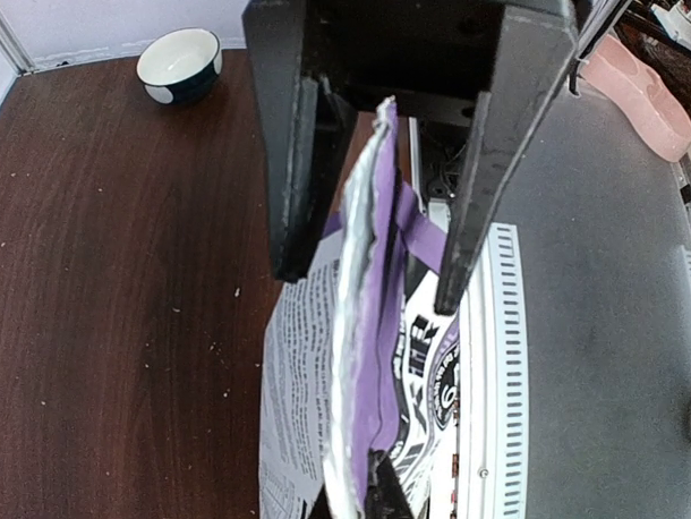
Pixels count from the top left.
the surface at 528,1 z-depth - 72 millimetres
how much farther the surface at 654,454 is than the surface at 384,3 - 252 millimetres
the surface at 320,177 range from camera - 119 millimetres
